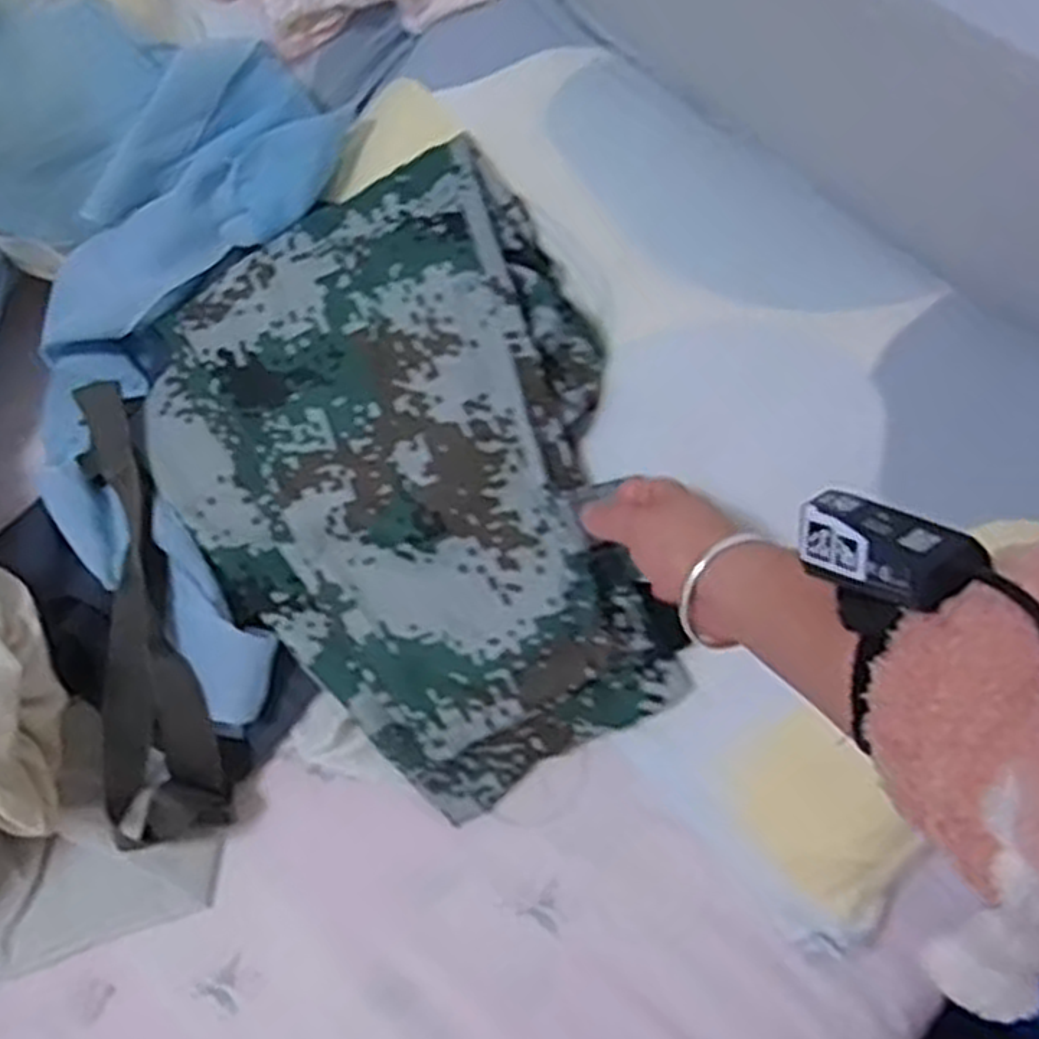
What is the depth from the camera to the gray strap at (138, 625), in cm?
71.3
